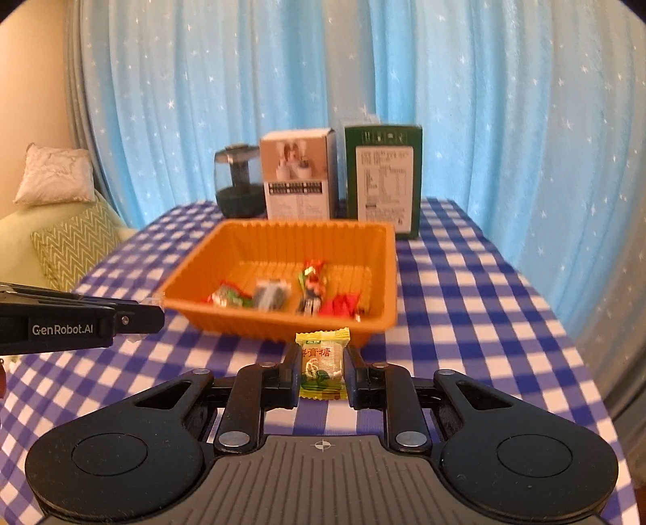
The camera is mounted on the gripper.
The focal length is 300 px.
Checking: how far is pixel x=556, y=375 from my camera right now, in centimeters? 25.4
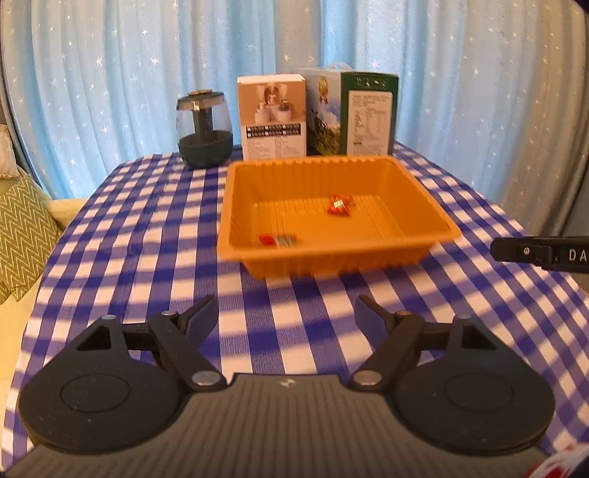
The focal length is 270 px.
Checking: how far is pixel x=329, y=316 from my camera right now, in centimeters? 27.4
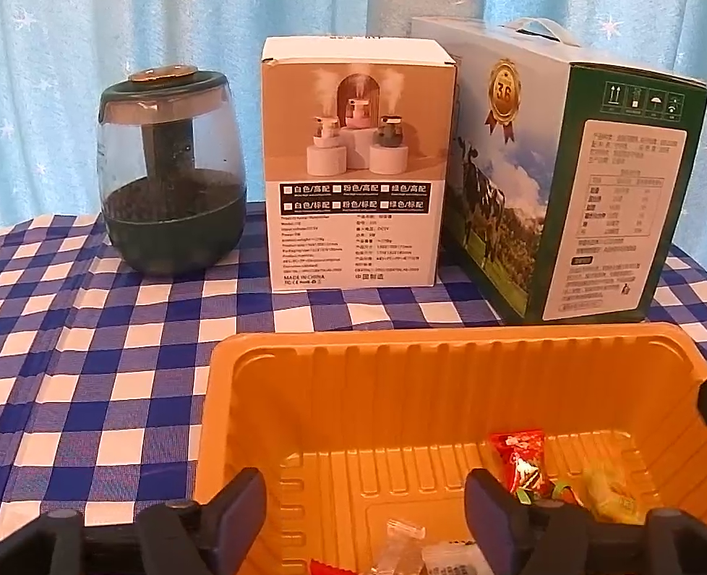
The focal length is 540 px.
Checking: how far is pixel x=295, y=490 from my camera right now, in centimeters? 27.1
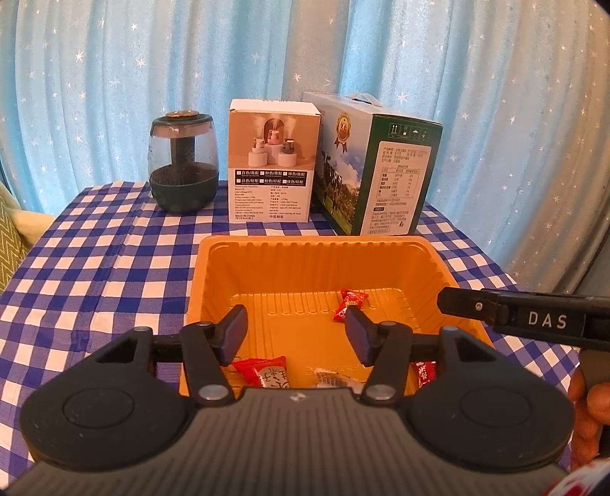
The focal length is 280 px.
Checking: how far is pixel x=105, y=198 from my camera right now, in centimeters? 49.7
